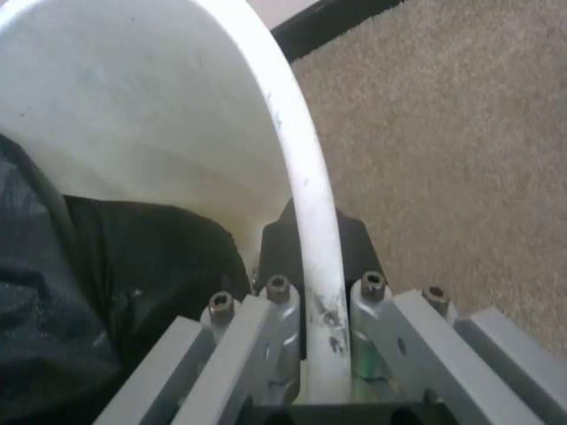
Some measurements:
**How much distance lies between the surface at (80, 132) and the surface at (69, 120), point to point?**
0.8 centimeters

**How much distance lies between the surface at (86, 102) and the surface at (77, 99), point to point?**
0.5 centimeters

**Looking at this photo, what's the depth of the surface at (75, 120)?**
19.2 centimeters

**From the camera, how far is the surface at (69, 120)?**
19.1 centimeters

